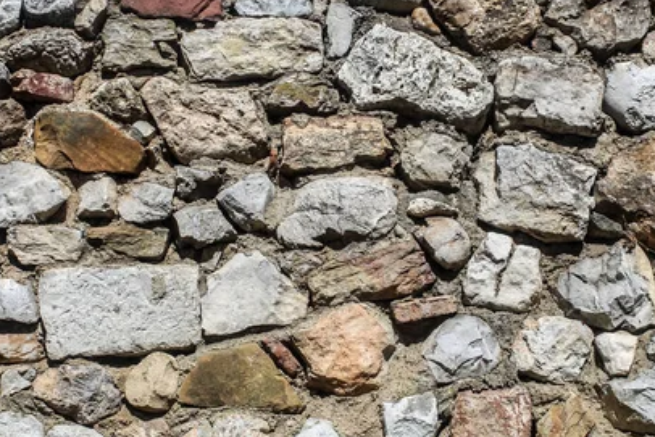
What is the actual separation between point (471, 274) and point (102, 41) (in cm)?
97

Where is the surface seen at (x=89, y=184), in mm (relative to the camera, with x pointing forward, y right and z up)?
(2206, -518, 74)

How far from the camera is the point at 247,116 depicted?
2.25m

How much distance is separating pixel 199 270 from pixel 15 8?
2.31 feet

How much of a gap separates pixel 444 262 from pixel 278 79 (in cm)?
55

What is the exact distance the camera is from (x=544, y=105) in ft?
7.52

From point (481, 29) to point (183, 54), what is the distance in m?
0.68

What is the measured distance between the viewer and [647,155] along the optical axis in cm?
230

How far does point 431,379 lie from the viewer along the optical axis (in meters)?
2.21

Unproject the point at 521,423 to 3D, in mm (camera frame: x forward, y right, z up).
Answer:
(2200, 422, -444)

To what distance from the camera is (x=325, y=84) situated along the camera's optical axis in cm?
229

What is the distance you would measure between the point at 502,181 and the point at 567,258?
9.1 inches

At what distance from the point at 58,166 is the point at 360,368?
2.59 ft

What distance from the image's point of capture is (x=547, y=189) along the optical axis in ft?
7.47

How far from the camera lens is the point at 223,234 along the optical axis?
220 centimetres

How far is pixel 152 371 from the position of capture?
216cm

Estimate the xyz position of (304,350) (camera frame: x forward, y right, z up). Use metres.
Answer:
(2.19, -0.05, -0.29)

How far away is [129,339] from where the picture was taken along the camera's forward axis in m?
2.16
